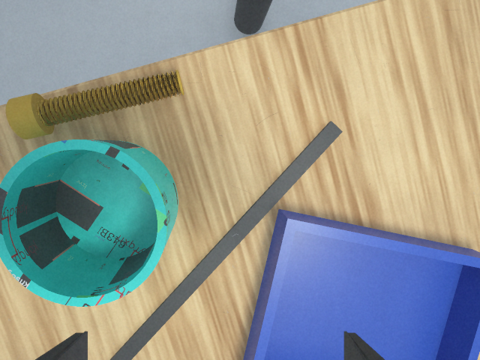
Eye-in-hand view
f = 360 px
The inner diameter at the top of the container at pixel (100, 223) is 2.9 inches.
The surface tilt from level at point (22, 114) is 1°.
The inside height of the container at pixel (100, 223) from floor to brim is 2.3 inches.
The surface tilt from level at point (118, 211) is 0°.
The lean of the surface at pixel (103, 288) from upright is 0°.
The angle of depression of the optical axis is 82°.
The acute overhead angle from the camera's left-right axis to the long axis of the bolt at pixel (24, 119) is 13°.
